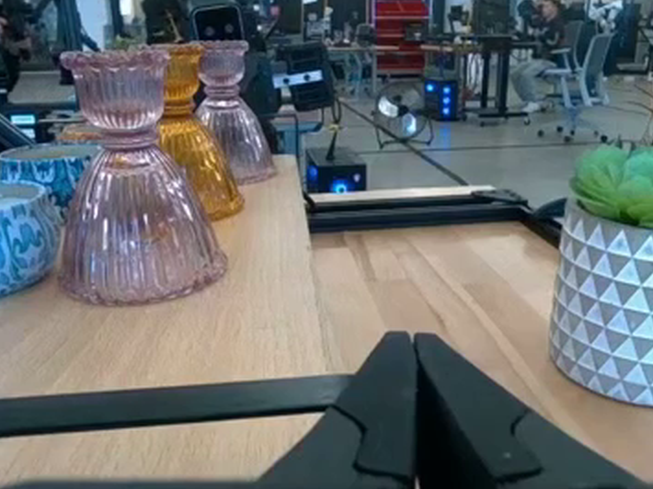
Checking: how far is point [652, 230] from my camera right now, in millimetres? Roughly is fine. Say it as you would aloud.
three hundred fifty-one millimetres
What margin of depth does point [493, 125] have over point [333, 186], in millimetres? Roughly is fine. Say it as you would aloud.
two thousand seven hundred twenty-nine millimetres
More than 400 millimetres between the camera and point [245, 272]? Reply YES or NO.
NO
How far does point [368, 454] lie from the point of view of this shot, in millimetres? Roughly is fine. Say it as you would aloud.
sixty-three millimetres
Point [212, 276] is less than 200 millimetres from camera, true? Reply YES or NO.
NO
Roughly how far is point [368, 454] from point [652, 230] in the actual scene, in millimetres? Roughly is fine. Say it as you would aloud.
three hundred forty-eight millimetres
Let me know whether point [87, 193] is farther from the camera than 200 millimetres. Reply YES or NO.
YES
